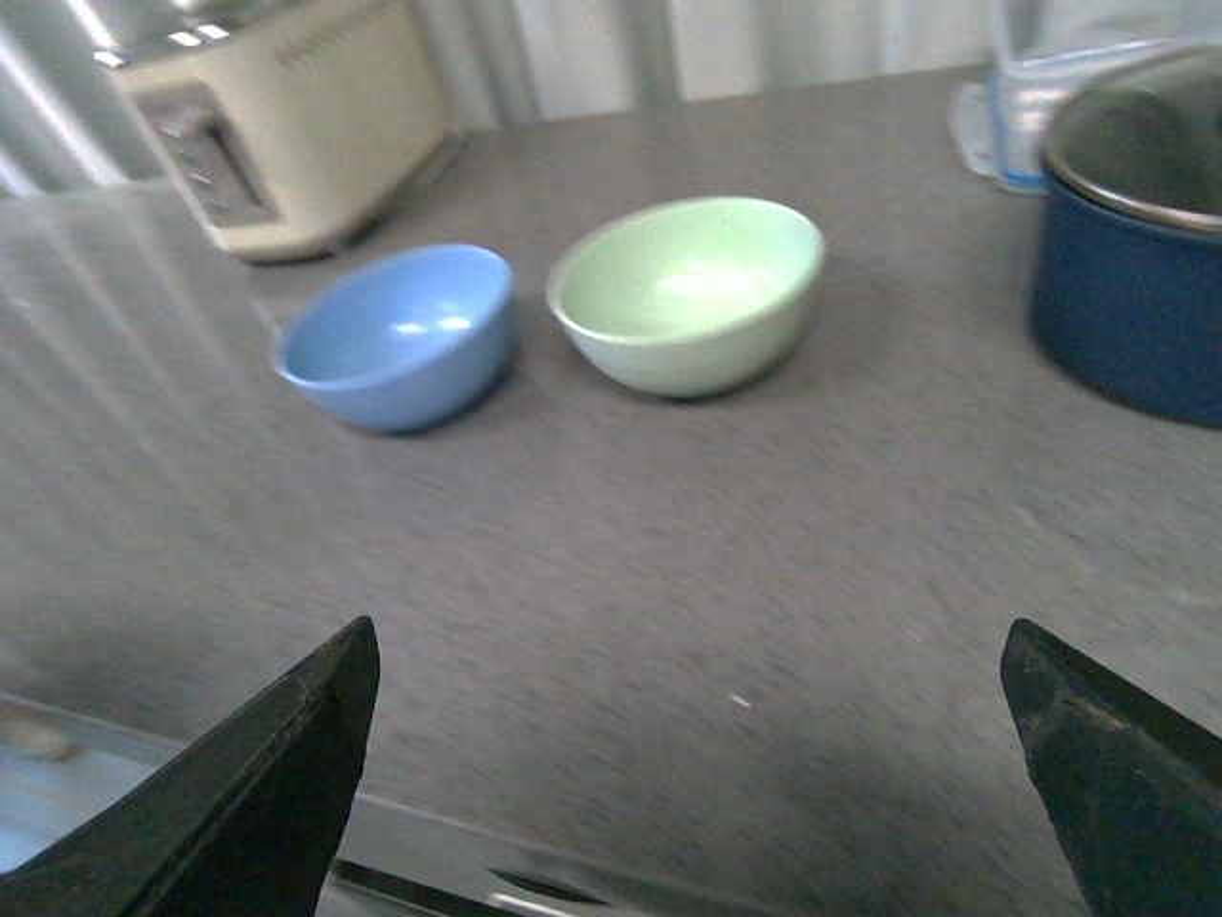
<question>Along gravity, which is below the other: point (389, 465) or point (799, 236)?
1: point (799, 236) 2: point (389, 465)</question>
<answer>2</answer>
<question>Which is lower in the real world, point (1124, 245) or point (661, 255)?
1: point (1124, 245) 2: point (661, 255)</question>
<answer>2</answer>
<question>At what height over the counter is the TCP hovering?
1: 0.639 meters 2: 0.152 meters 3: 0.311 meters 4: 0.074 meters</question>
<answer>2</answer>
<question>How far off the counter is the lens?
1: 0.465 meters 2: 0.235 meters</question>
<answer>2</answer>
